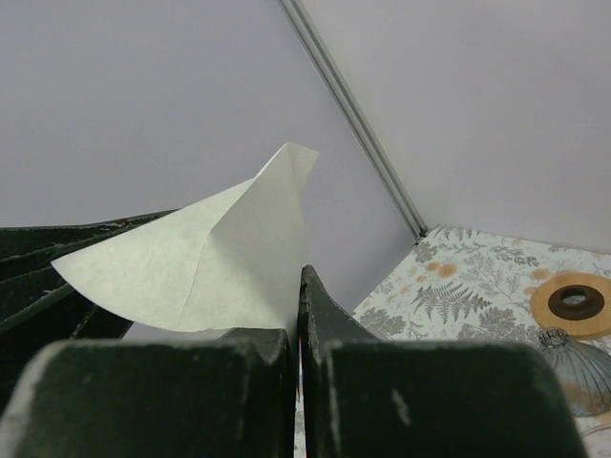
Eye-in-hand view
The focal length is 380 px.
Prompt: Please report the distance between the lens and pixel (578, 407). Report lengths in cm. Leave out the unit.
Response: 45.5

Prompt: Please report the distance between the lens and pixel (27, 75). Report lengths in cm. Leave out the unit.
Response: 57.6

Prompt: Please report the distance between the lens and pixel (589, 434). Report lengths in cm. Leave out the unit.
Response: 43.1

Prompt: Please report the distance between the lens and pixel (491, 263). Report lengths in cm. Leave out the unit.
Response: 72.0

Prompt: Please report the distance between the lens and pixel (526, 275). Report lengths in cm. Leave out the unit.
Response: 65.3

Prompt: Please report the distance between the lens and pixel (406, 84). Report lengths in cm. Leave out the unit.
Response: 68.0

